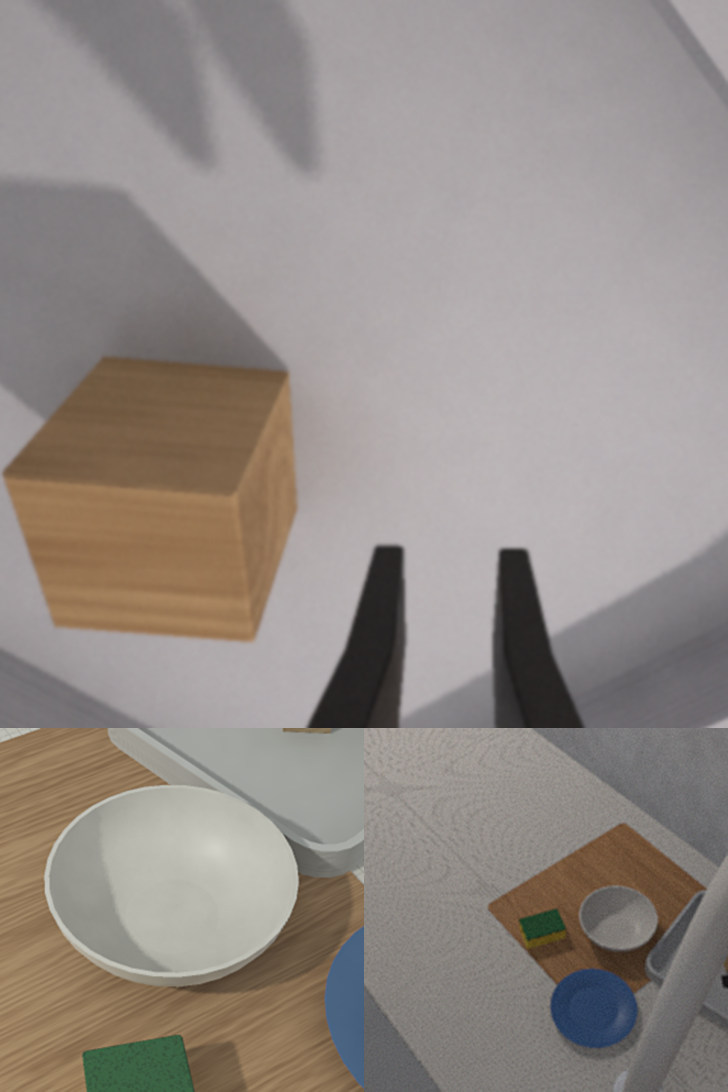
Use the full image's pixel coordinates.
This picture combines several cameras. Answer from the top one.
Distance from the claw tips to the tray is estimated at 2.4 inches.
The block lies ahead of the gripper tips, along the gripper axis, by 0.8 inches.
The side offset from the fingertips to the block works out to 2.1 inches to the left.
